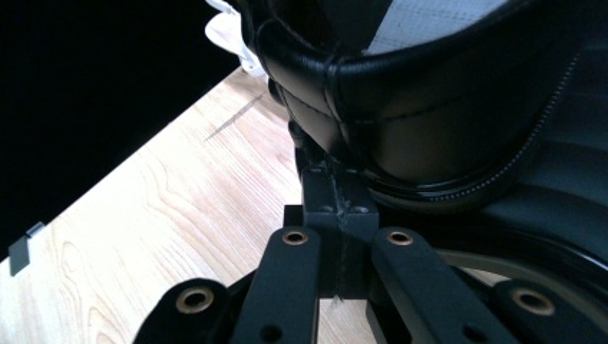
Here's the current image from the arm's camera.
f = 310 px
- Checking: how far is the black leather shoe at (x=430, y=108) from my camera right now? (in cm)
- The depth is 7.8 cm.
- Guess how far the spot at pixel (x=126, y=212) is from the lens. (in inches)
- The depth is 13.1 in.
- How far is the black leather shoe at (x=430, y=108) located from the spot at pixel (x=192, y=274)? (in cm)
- Around 25.3 cm, point to point.
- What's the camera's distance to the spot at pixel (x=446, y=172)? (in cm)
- It's 10.3 cm away.
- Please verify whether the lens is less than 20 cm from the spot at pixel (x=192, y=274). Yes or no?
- no
